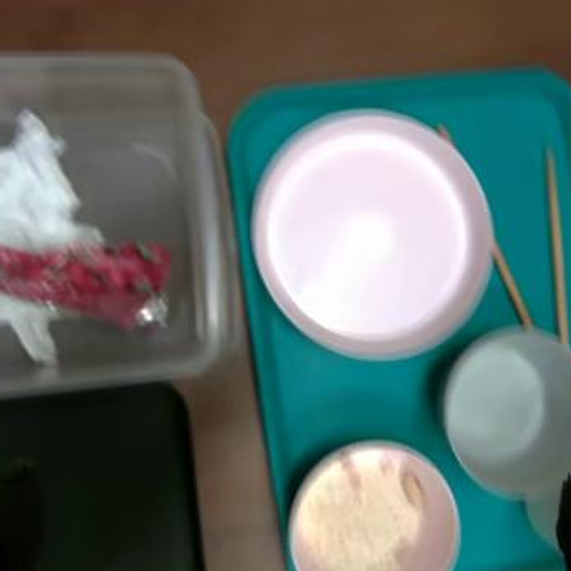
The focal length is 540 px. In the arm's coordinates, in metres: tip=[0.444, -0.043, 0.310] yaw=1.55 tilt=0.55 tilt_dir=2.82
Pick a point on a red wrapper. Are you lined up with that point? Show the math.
Red wrapper: pixel (101, 280)
Going straight down, the gripper lands at: (228, 372)
Gap right in the picture ≈ -0.086 m
Gap up in the picture ≈ 0.063 m
Picture right, in the arm's axes = (cos(yaw), sin(yaw)) = (cos(1.55), sin(1.55)) = (0.021, 1.000)
Picture up, in the arm's axes = (-sin(yaw), cos(yaw)) = (-1.000, 0.021)
Move = gap right × picture right + gap up × picture up = -0.086 × (0.021, 1.000) + 0.063 × (-1.000, 0.021) = (-0.065, -0.085) m
Goal = tip + move = (0.444, -0.043) + (-0.065, -0.085) = (0.379, -0.128) m
Length of the move = √((-0.065)² + (-0.085)²) = 0.107 m
Lined up (within 0.02 m)? 0.107 ≥ 0.02, so no
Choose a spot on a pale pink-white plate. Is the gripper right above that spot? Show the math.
Pale pink-white plate: pixel (371, 224)
Going straight down, the gripper lands at: (228, 372)
Gap right in the picture ≈ 0.109 m
Gap up in the picture ≈ 0.117 m
Picture right, in the arm's axes = (cos(yaw), sin(yaw)) = (cos(1.55), sin(1.55)) = (0.021, 1.000)
Picture up, in the arm's axes = (-sin(yaw), cos(yaw)) = (-1.000, 0.021)
Move = gap right × picture right + gap up × picture up = 0.109 × (0.021, 1.000) + 0.117 × (-1.000, 0.021) = (-0.115, 0.111) m
Goal = tip + move = (0.444, -0.043) + (-0.115, 0.111) = (0.329, 0.068) m
Length of the move = √((-0.115)² + 0.111²) = 0.160 m
Lined up (within 0.02 m)? 0.160 ≥ 0.02, so no
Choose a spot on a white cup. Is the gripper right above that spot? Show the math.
White cup: pixel (518, 399)
Going straight down, the gripper lands at: (228, 372)
Gap right in the picture ≈ 0.233 m
Gap up in the picture ≈ -0.021 m
Picture right, in the arm's axes = (cos(yaw), sin(yaw)) = (cos(1.55), sin(1.55)) = (0.021, 1.000)
Picture up, in the arm's axes = (-sin(yaw), cos(yaw)) = (-1.000, 0.021)
Move = gap right × picture right + gap up × picture up = 0.233 × (0.021, 1.000) + (-0.021) × (-1.000, 0.021) = (0.026, 0.233) m
Goal = tip + move = (0.444, -0.043) + (0.026, 0.233) = (0.470, 0.190) m
Length of the move = √(0.026² + 0.233²) = 0.234 m
Lined up (within 0.02 m)? 0.234 ≥ 0.02, so no
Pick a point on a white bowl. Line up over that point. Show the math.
White bowl: pixel (429, 556)
Going straight down, the gripper lands at: (228, 372)
Gap right in the picture ≈ 0.150 m
Gap up in the picture ≈ -0.135 m
Picture right, in the arm's axes = (cos(yaw), sin(yaw)) = (cos(1.55), sin(1.55)) = (0.021, 1.000)
Picture up, in the arm's axes = (-sin(yaw), cos(yaw)) = (-1.000, 0.021)
Move = gap right × picture right + gap up × picture up = 0.150 × (0.021, 1.000) + (-0.135) × (-1.000, 0.021) = (0.138, 0.147) m
Goal = tip + move = (0.444, -0.043) + (0.138, 0.147) = (0.582, 0.104) m
Length of the move = √(0.138² + 0.147²) = 0.202 m
Lined up already (within 0.02 m)? 0.202 ≥ 0.02, so no
